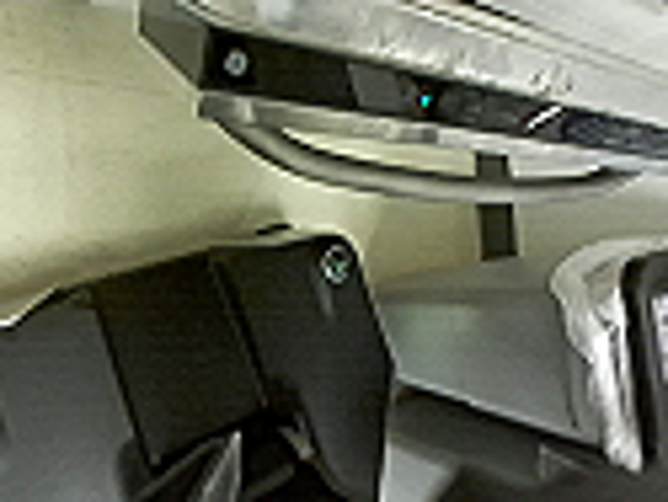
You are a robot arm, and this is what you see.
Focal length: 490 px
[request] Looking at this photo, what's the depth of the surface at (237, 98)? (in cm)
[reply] 26.3 centimeters
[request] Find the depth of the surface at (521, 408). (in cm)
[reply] 78.1 centimeters
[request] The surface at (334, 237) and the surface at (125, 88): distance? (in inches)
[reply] 19.3 inches
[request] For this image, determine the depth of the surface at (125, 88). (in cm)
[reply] 88.7 centimeters
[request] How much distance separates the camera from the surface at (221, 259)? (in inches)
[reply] 28.0 inches
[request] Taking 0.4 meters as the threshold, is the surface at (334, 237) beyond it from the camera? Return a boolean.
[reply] true
